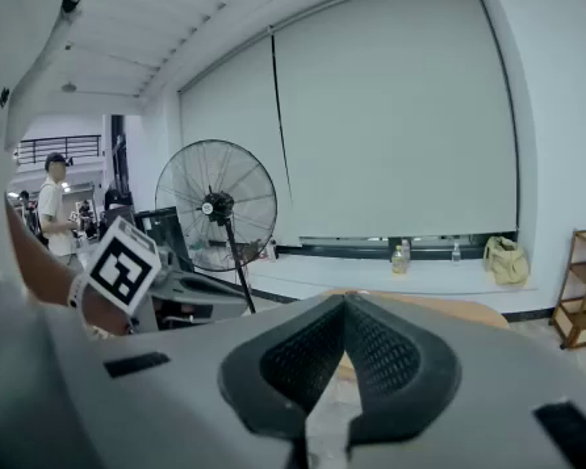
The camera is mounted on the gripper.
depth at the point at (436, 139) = 0.946 m
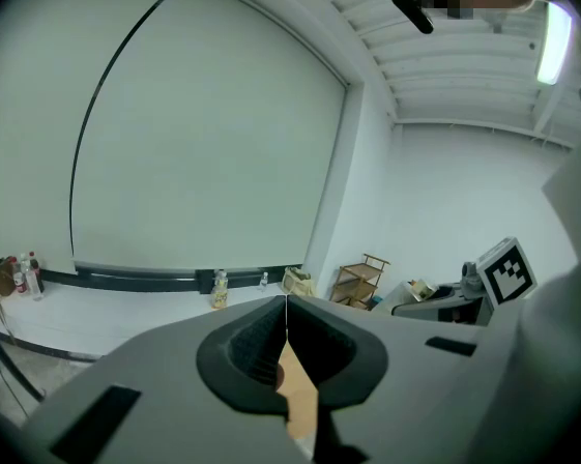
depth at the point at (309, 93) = 1.013 m
